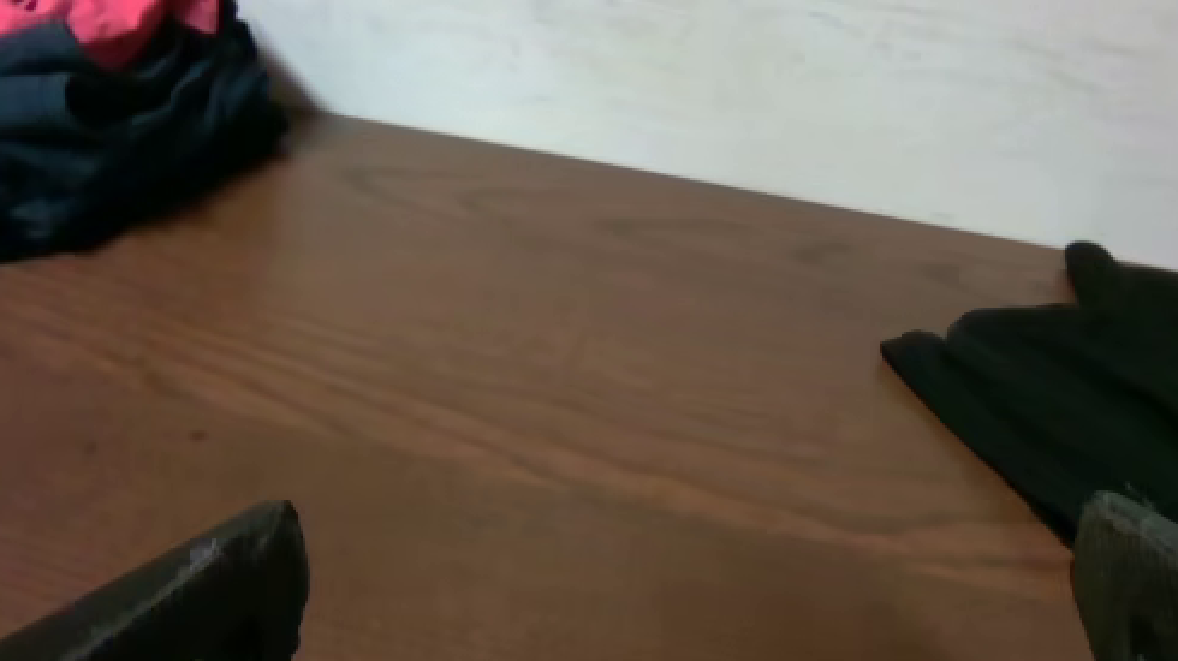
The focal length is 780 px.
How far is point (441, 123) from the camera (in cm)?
65.0
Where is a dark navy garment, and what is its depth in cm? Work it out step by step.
Location: (73, 147)
Edge pixels: (78, 45), (110, 235)
Span in the image = sqrt((110 - 78)^2 + (235 - 45)^2) = 193 px
Real span: about 10.8 cm
Depth = focal length * real span / span in the image = 780 * 10.8 / 193 = 43.6 cm
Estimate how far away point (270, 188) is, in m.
0.533
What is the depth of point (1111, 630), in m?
0.085
